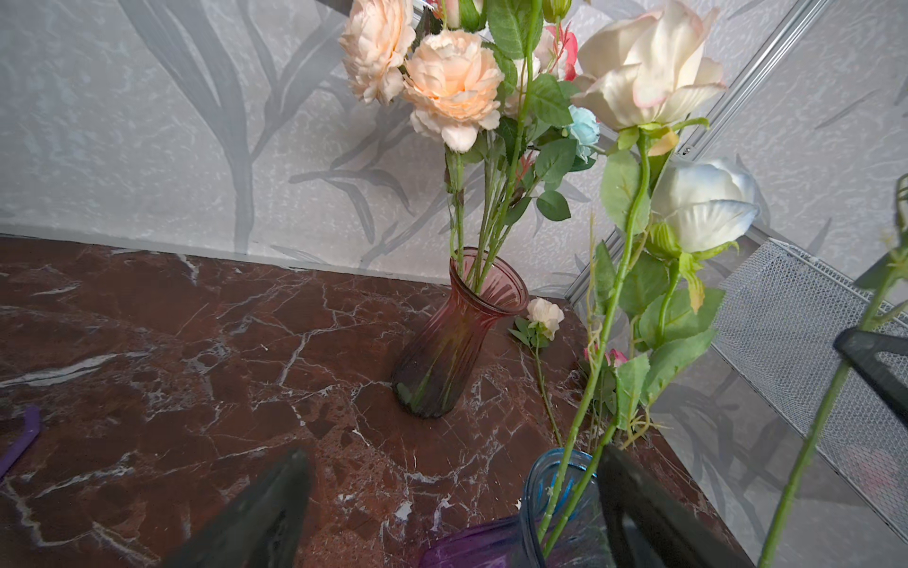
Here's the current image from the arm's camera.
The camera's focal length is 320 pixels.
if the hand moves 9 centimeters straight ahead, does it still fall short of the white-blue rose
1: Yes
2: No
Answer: 1
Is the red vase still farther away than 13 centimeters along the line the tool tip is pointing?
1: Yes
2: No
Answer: 1
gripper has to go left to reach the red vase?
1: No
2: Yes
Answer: 1
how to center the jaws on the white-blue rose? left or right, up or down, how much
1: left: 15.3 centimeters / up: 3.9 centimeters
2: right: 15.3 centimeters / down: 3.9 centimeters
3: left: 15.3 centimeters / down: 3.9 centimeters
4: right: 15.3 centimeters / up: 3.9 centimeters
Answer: 4
